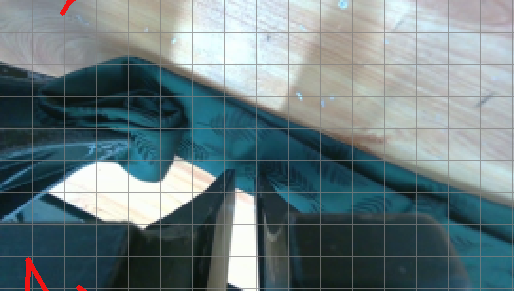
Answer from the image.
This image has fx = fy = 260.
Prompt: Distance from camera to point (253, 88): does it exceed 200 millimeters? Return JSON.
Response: {"estimate": false}

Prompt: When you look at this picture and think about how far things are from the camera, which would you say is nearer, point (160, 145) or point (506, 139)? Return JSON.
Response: {"estimate": "point (506, 139)"}

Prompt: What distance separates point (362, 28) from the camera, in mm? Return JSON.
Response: {"estimate_mm": 96}

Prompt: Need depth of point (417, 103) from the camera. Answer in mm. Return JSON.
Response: {"estimate_mm": 105}

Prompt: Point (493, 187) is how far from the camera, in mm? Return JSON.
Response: {"estimate_mm": 116}

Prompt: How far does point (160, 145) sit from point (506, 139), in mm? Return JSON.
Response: {"estimate_mm": 154}

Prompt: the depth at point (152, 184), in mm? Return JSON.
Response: {"estimate_mm": 197}

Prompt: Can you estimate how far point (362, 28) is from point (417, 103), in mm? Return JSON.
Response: {"estimate_mm": 39}

